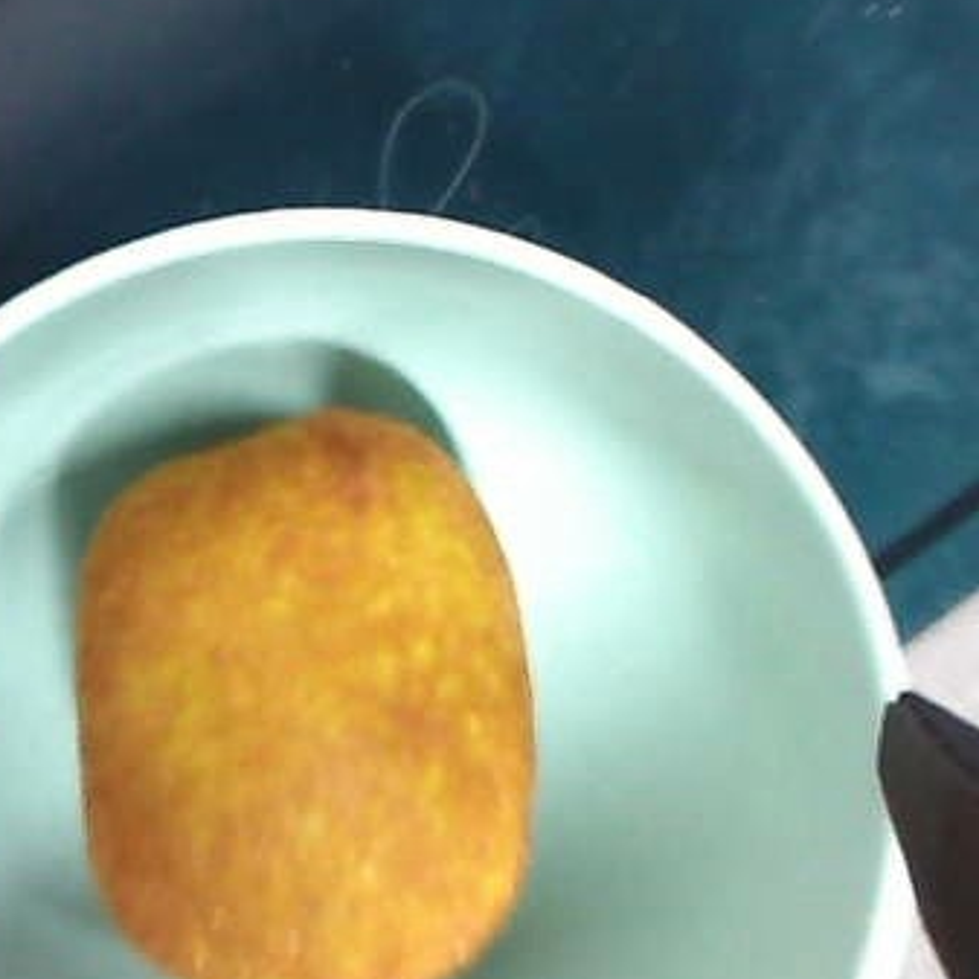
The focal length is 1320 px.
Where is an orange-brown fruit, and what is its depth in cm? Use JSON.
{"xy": [306, 713], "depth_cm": 14.3}
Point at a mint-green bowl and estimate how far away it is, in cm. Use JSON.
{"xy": [698, 596], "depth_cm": 16.9}
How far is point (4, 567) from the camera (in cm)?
17.7
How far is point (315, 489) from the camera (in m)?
0.152
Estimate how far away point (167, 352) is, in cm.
16.9
